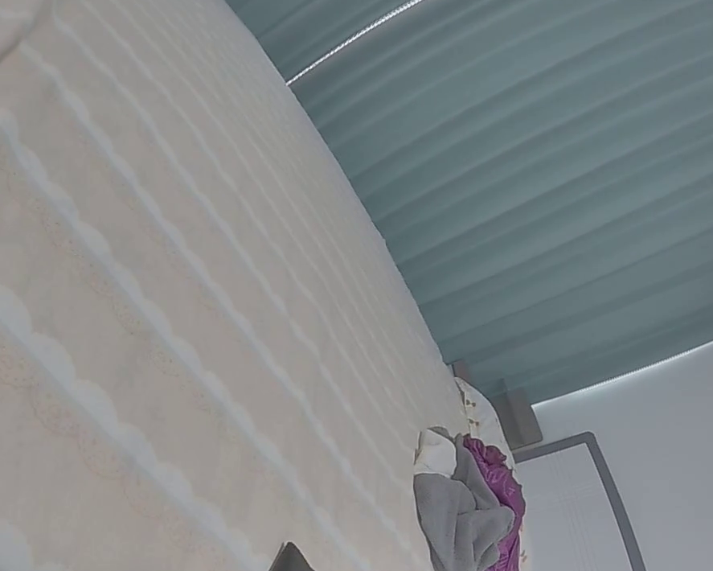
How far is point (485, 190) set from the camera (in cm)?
161.3

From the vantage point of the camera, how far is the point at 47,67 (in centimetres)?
23.3

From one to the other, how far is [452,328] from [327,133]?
924mm

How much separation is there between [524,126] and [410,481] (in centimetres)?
138.0

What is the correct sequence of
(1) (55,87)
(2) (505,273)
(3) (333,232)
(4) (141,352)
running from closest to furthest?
(4) (141,352) → (1) (55,87) → (3) (333,232) → (2) (505,273)

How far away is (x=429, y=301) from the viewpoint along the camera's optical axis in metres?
1.795

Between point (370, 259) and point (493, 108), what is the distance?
91.1 cm

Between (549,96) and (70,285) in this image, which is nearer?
(70,285)

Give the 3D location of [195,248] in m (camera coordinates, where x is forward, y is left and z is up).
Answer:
(0.300, 0.116, 0.031)

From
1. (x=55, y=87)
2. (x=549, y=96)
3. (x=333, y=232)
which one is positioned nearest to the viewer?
(x=55, y=87)

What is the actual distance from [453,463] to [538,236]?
4.025ft

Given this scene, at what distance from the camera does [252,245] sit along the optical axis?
394mm

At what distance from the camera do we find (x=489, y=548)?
0.552 meters

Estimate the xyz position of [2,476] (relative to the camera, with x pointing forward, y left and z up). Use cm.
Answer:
(9.7, 12.0, -6.1)

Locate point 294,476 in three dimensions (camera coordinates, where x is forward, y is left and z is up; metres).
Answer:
(0.279, 0.040, -0.136)

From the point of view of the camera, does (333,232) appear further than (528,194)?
No

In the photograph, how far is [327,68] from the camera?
1465mm

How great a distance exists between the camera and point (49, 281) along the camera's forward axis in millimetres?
161

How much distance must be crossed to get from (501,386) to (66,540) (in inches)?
80.80

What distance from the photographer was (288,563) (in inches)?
8.37

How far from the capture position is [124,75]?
1.079 ft

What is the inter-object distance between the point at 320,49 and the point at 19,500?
1607 mm

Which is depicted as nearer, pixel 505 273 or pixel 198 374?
pixel 198 374
